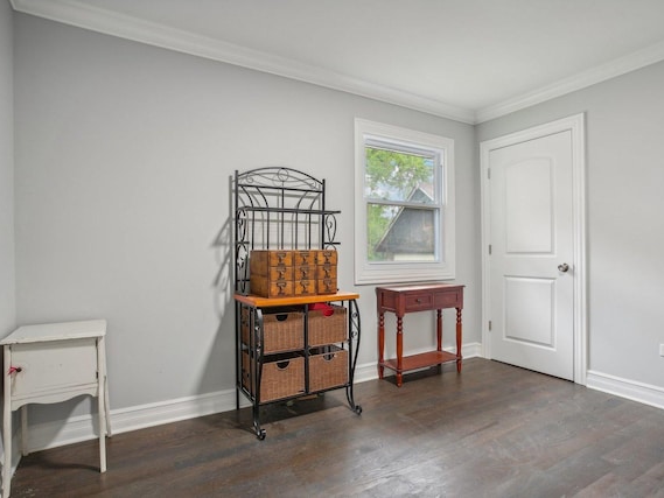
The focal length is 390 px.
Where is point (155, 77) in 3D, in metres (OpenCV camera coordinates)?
(-1.13, -1.10, 2.48)

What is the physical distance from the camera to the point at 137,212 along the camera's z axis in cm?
241

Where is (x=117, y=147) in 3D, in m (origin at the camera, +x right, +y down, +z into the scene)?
(-1.31, -0.62, 2.36)

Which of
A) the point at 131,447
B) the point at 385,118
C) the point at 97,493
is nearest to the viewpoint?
the point at 97,493

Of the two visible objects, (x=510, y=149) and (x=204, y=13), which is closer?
(x=204, y=13)

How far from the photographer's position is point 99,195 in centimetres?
231

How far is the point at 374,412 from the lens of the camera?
2.67 m

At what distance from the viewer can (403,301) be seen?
3.16 metres

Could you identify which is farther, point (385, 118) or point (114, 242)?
point (385, 118)

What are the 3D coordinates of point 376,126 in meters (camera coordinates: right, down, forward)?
(0.38, -1.06, 3.40)

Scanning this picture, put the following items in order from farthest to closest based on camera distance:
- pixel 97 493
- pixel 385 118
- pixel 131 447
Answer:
pixel 385 118 > pixel 131 447 > pixel 97 493

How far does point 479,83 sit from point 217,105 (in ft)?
7.16

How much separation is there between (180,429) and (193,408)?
19 cm

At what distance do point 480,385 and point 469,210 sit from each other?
1738mm

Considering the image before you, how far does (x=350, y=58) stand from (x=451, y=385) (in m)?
2.66

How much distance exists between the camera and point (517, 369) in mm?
3622

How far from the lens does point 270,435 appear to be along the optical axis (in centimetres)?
232

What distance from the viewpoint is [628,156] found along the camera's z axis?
115 inches

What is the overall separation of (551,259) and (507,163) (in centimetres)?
100

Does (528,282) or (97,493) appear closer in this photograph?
(97,493)

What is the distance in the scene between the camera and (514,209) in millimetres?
3712

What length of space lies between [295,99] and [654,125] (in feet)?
8.42

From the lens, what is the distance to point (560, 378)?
334cm
